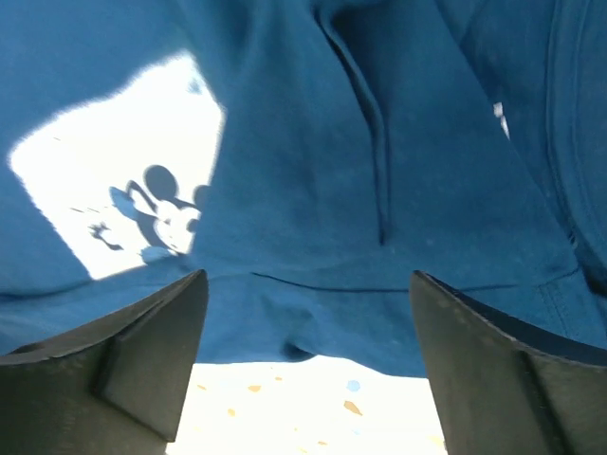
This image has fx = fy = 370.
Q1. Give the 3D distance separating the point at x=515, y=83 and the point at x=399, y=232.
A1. Roughly 78 millimeters.

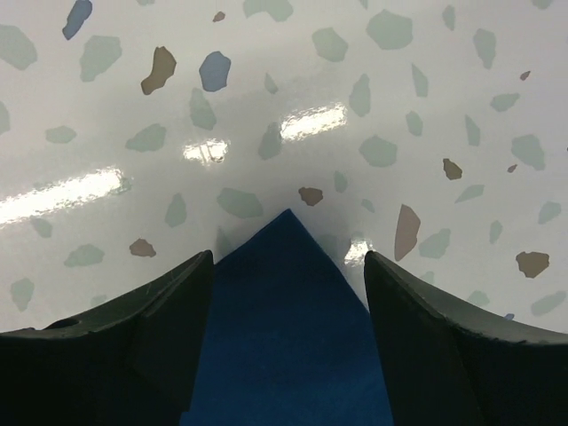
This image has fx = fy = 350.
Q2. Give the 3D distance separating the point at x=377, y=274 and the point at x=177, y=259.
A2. Roughly 88 millimeters.

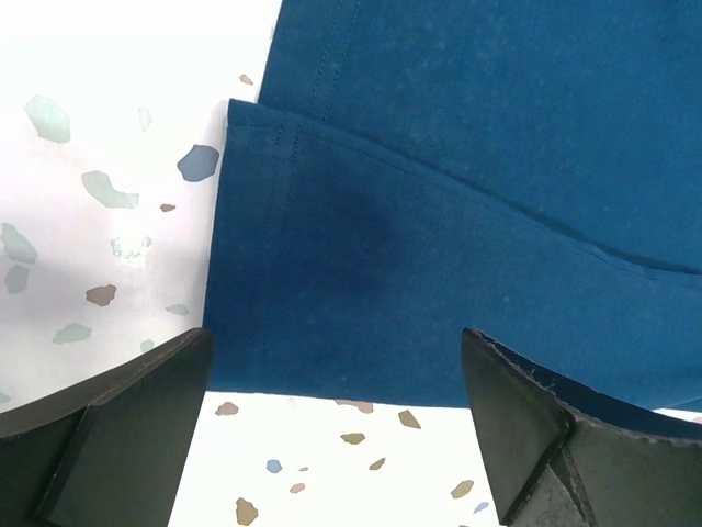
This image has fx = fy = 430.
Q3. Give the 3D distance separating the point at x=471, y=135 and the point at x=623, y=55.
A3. Roughly 80 millimeters.

